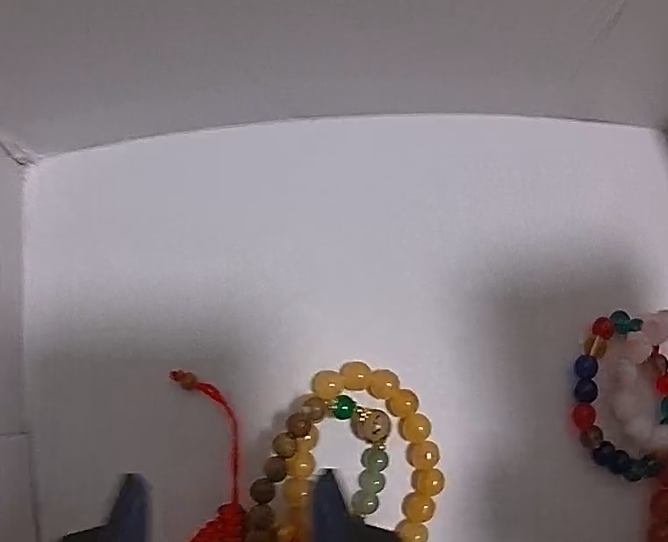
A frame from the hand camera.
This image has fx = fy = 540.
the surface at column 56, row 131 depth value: 18.7 cm
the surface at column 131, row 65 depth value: 16.5 cm
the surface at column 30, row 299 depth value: 18.4 cm
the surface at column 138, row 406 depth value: 17.7 cm
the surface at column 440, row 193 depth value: 21.6 cm
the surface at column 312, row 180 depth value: 21.1 cm
